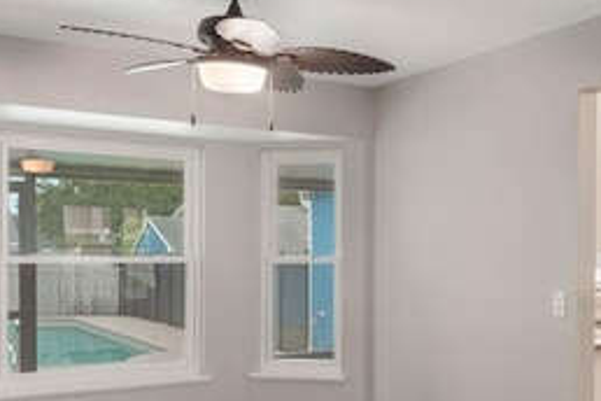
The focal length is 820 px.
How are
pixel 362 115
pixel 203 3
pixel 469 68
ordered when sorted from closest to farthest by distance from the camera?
pixel 203 3, pixel 469 68, pixel 362 115

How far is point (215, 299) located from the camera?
5944 millimetres

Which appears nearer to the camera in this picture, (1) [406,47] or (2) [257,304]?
(1) [406,47]

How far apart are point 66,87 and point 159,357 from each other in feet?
6.42

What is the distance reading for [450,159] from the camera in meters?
4.96

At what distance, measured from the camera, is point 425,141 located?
5219 millimetres

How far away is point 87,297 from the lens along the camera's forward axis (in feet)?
18.8

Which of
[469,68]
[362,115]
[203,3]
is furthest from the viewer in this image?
[362,115]

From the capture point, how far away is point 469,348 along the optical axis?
4.72 metres

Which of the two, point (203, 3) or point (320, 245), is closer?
point (203, 3)

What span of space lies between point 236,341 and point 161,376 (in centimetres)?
55

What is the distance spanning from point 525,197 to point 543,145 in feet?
1.00

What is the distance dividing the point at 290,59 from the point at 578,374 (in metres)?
2.08

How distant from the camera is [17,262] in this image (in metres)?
5.51

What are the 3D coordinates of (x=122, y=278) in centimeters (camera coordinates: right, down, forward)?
(-116, 54, 582)

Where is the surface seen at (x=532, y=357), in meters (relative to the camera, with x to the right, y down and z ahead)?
(1.24, 0.84, 4.20)

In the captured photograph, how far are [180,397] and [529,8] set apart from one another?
356cm

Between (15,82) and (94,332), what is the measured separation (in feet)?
5.71

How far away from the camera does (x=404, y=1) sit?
384 centimetres

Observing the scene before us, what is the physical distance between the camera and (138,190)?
19.4ft

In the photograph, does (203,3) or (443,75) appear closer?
(203,3)

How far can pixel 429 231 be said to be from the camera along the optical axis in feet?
16.9

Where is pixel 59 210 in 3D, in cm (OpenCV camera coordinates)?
(-150, 9, 569)
